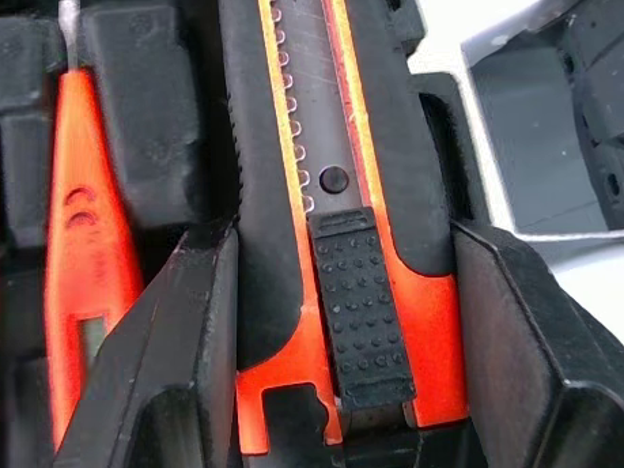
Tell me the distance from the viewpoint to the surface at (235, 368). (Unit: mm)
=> Approx. 89 mm
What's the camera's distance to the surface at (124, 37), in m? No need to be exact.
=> Approx. 0.11 m
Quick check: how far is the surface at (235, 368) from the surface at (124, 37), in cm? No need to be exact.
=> Approx. 7 cm
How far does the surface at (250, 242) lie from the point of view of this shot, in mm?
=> Approx. 95 mm
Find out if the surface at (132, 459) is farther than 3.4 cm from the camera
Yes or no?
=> Yes
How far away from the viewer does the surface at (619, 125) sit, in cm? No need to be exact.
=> Approx. 28 cm
